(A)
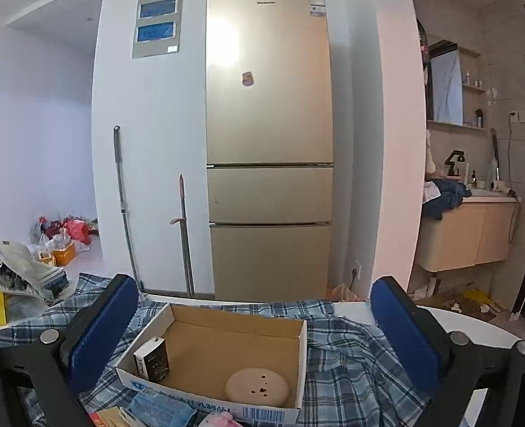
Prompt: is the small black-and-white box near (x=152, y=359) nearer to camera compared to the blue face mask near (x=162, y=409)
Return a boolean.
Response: false

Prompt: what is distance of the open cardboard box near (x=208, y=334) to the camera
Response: 435 mm

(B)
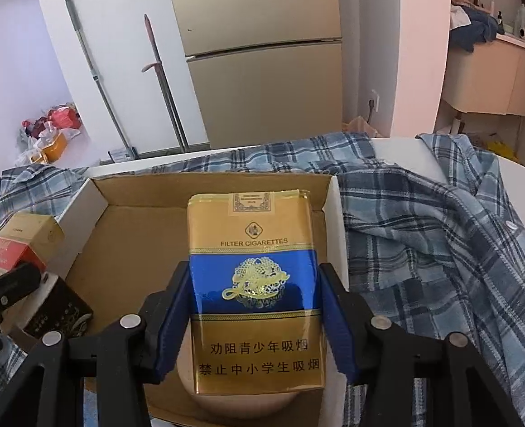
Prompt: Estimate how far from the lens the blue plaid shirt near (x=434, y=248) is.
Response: 185 mm

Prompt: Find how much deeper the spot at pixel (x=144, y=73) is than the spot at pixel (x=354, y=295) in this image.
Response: 1169 mm

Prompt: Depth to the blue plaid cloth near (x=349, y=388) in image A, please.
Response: 310 mm

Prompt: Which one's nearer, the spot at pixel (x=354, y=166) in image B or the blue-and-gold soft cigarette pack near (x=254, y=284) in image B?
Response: the blue-and-gold soft cigarette pack near (x=254, y=284) in image B

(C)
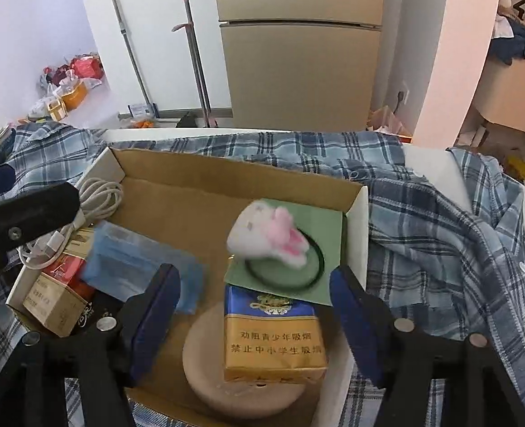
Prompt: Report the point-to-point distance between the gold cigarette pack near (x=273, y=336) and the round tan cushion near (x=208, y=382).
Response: 52 mm

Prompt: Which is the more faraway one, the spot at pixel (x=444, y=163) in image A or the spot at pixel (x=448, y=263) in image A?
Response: the spot at pixel (x=444, y=163) in image A

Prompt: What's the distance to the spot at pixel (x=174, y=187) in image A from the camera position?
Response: 1645 mm

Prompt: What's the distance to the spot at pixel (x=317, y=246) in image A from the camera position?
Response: 1173 mm

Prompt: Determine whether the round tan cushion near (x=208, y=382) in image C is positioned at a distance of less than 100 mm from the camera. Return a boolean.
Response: false

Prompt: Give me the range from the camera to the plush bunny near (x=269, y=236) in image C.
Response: 166 mm

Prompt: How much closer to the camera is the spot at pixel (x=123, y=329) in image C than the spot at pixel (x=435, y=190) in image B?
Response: 113 mm

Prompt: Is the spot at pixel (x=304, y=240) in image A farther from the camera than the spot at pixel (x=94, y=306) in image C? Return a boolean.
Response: true

